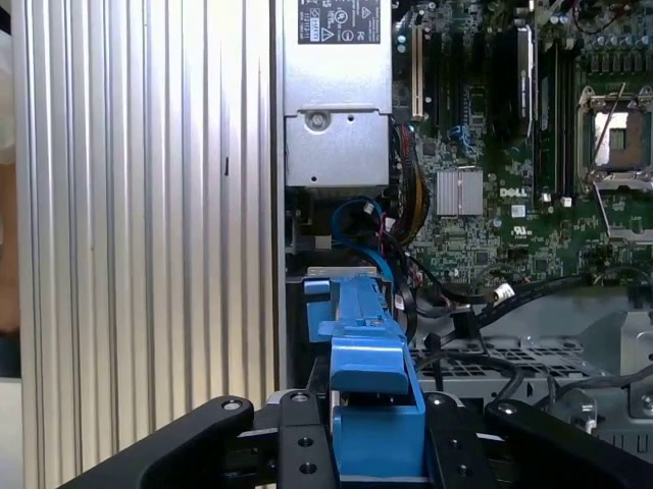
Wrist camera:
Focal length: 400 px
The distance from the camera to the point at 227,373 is 16.3 in.
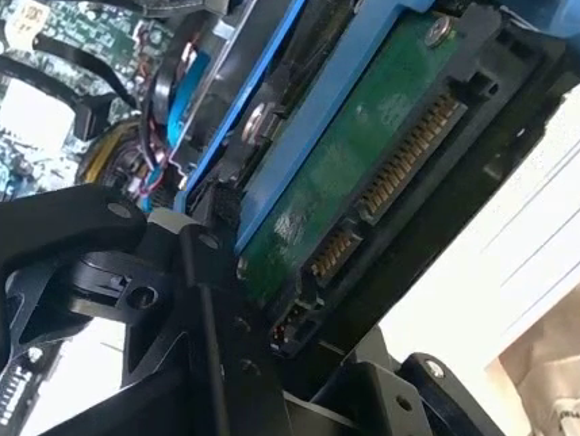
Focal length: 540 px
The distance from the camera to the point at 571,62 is 3.3 in.
